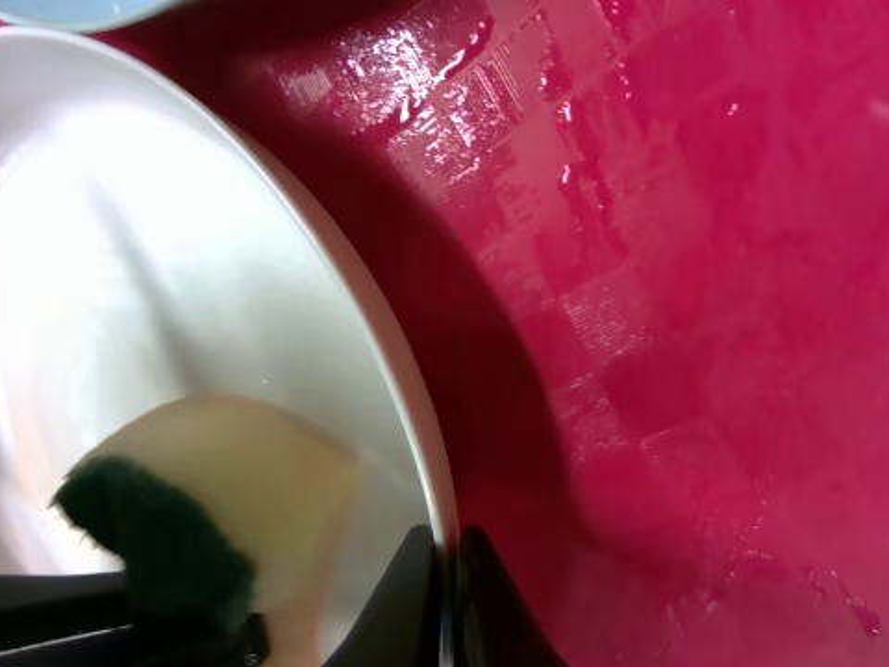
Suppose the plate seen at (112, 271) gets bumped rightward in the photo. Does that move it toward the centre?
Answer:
yes
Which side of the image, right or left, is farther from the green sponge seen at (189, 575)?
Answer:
right
